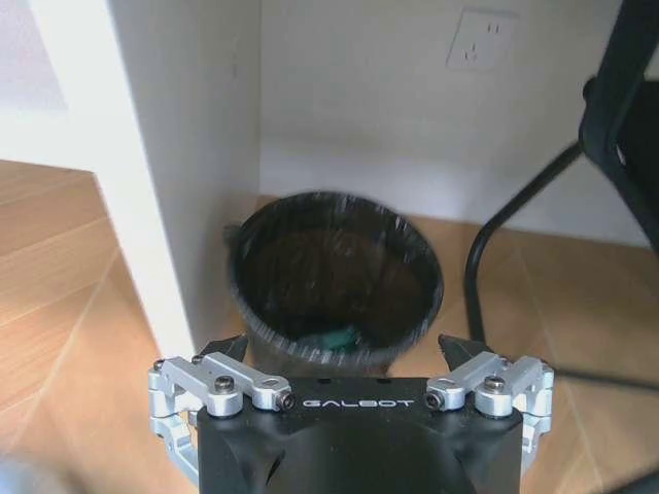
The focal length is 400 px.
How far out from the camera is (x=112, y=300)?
2.416 feet

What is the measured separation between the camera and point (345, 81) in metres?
0.746

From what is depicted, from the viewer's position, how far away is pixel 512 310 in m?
0.825

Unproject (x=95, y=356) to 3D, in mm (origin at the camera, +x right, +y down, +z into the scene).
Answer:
(-377, 174, 660)

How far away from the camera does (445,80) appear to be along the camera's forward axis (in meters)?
0.730

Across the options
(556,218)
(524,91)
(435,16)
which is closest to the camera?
(435,16)

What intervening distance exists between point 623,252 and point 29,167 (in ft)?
4.746

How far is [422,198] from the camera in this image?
935 millimetres

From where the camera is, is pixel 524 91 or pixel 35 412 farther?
pixel 524 91

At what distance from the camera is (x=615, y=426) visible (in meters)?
0.694

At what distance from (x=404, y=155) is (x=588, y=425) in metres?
0.600

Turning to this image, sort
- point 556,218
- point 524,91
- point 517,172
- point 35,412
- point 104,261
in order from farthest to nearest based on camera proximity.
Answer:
point 556,218 → point 517,172 → point 104,261 → point 524,91 → point 35,412

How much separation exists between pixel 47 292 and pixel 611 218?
1.208 m

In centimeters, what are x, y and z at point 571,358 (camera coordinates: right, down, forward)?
(47.3, 20.7, 76.6)

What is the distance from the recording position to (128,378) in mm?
642

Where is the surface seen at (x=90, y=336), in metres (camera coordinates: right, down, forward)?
(-0.399, 0.146, 0.684)

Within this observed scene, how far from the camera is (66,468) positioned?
0.544 m

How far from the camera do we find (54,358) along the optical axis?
0.649 metres

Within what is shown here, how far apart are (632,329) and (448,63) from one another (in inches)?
26.29

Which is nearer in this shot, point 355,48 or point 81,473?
point 81,473

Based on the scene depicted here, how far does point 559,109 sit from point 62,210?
1.028 m

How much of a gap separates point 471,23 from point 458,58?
0.185 feet

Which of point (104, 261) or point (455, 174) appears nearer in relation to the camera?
point (104, 261)
